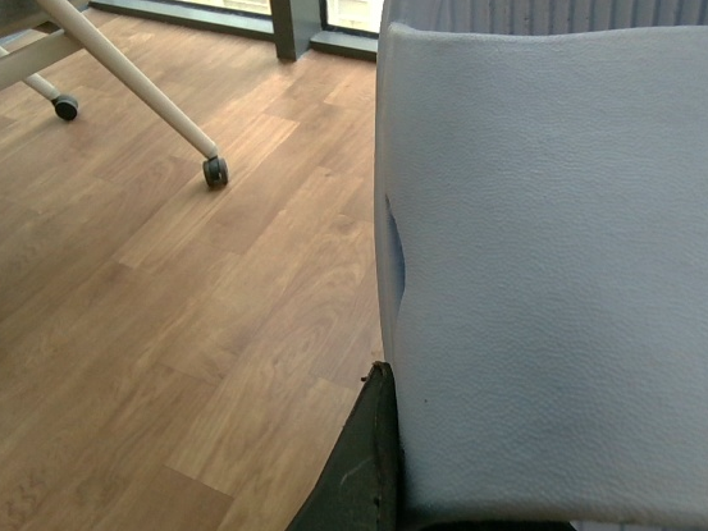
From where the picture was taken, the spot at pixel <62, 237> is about 93.5cm away.
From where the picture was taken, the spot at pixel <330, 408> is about 66.5cm away.
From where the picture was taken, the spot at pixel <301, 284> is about 81.9cm away.
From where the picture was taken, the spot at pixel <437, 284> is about 7.3cm away.
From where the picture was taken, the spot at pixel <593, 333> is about 6.3cm away.
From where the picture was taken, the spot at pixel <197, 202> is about 98.4cm away.
